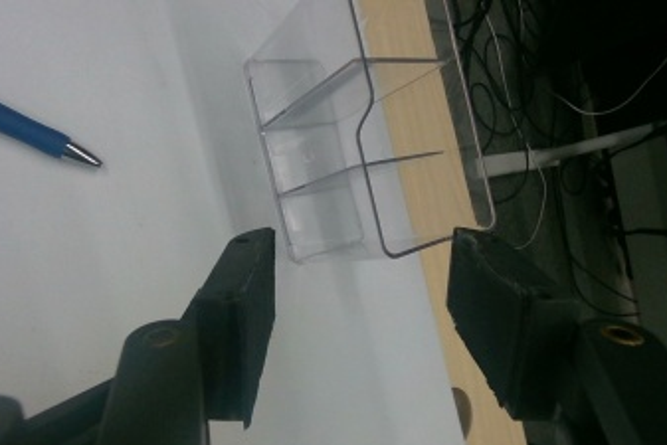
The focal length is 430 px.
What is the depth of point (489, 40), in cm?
145.6
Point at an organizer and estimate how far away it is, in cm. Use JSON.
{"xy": [361, 101], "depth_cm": 17.9}
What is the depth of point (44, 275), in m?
0.19
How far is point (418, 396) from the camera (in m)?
0.30
